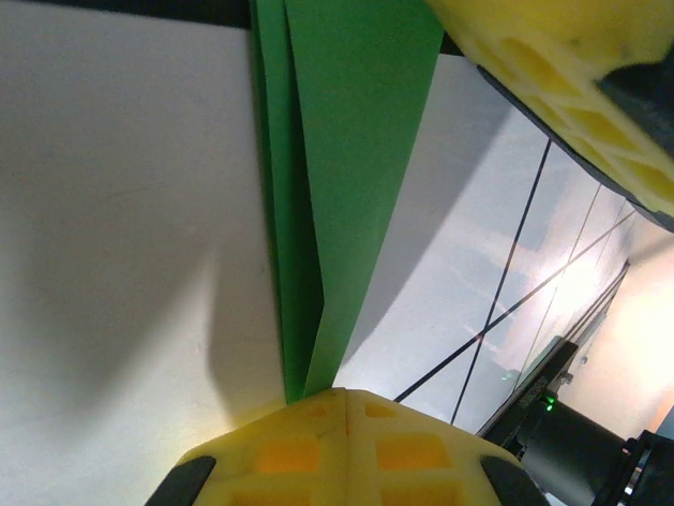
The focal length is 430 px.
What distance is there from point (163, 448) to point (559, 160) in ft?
0.50

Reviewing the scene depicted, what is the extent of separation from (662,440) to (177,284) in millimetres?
354

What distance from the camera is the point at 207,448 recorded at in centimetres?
6.6

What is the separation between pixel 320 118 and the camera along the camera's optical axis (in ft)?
0.20

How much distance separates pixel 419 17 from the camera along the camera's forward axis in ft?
0.21

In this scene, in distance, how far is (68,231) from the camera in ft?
0.14

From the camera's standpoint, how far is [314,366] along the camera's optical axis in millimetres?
84

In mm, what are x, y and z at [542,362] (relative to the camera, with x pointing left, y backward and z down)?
(-163, -333, 87)

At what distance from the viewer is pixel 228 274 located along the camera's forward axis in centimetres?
6.2

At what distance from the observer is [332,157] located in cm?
6.5

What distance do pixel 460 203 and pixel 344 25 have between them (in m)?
0.06

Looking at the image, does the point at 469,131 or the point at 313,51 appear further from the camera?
the point at 469,131

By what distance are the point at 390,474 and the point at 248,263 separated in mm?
37

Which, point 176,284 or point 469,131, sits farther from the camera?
point 469,131

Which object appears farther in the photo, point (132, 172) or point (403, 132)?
point (403, 132)

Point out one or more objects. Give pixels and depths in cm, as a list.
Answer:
- paper (337, 157): 6.6 cm

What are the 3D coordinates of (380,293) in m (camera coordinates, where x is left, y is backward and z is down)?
(-0.010, -0.098, 0.009)

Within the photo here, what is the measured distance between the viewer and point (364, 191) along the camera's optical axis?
7.4 cm
